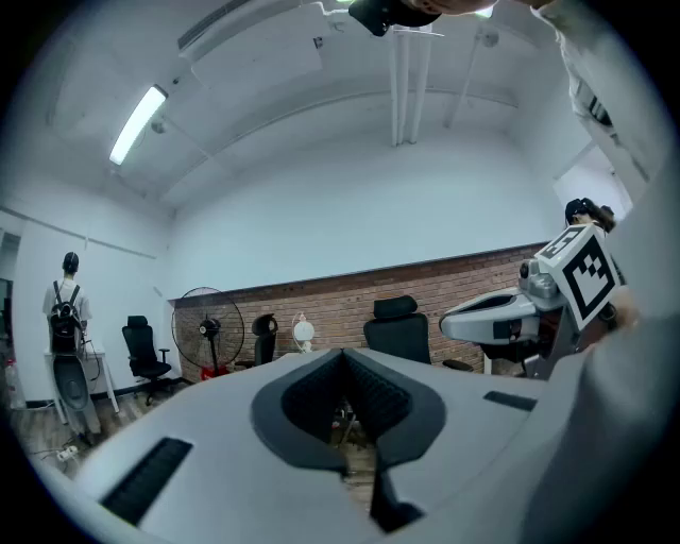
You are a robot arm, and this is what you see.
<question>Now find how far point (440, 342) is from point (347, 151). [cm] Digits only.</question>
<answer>220</answer>
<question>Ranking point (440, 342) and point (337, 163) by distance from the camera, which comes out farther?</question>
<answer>point (337, 163)</answer>
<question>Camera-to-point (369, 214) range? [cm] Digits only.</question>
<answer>141</answer>
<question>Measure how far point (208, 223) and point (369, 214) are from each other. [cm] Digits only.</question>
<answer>219</answer>
